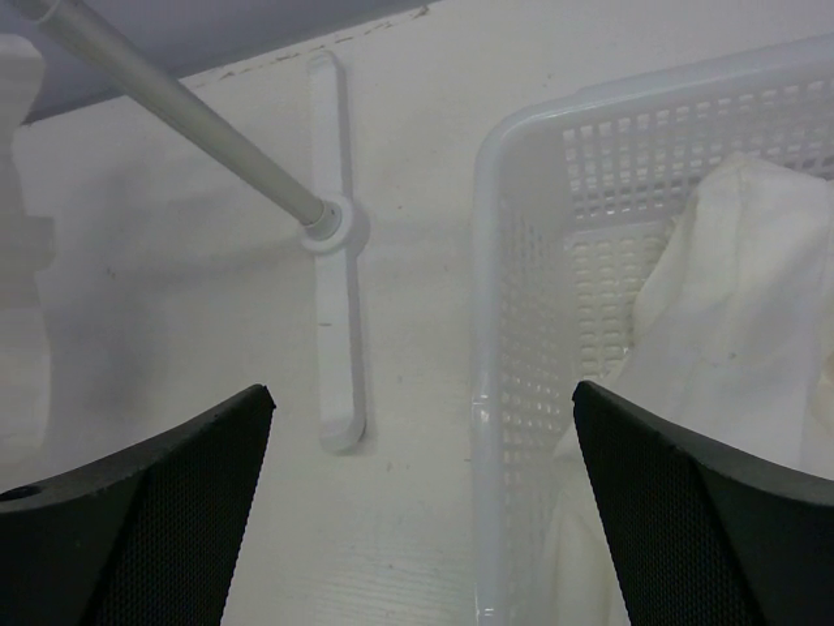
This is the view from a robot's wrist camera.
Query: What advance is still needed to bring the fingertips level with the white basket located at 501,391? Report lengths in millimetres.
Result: ~61 mm
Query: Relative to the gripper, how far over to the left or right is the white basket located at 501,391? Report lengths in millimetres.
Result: 39 mm right
